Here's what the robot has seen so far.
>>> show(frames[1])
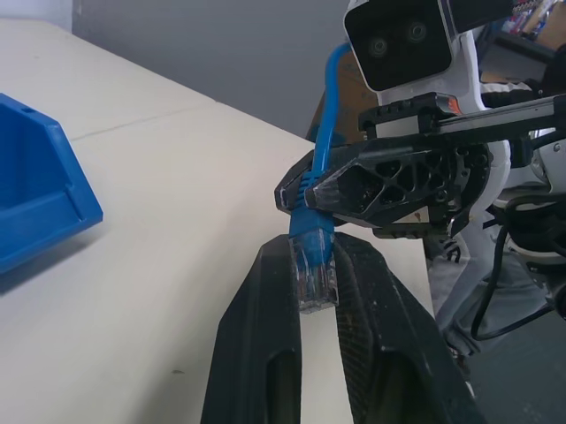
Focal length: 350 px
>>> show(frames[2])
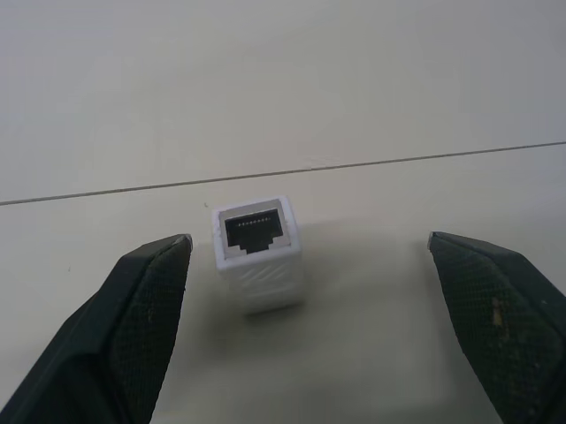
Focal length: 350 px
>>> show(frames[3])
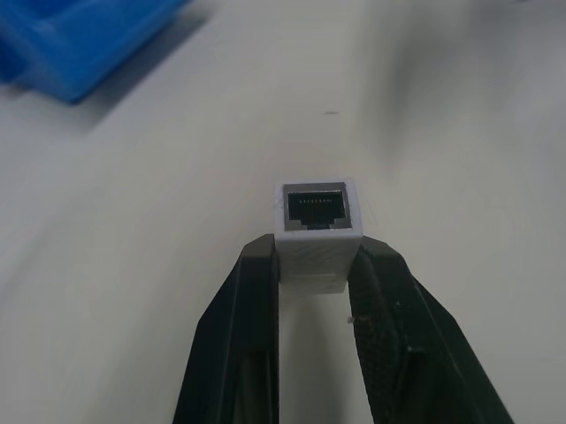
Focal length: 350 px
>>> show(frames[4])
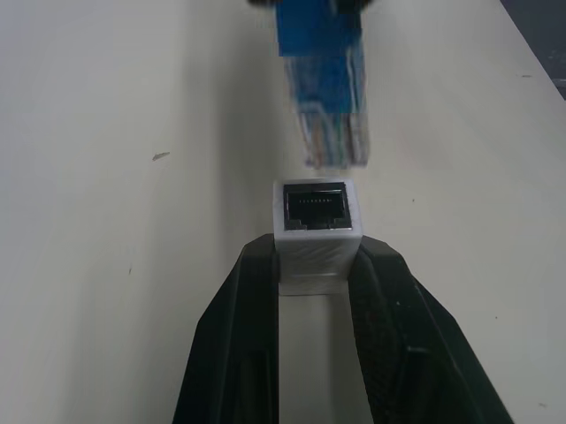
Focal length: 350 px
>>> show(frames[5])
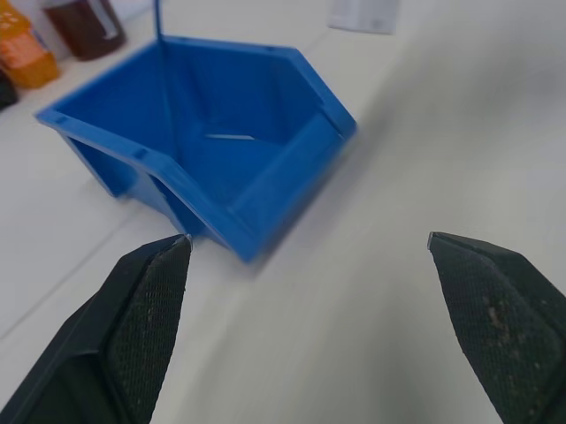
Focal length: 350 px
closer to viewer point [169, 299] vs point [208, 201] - point [169, 299]
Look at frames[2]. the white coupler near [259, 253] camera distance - 0.087 m
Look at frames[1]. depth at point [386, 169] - 0.121 m
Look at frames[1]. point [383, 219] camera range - 0.125 m
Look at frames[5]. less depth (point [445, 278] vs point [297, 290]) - point [445, 278]
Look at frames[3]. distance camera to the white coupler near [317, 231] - 0.083 m
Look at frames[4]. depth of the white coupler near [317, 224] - 0.083 m
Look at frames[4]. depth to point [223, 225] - 0.117 m
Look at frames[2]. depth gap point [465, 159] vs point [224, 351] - 0.035 m
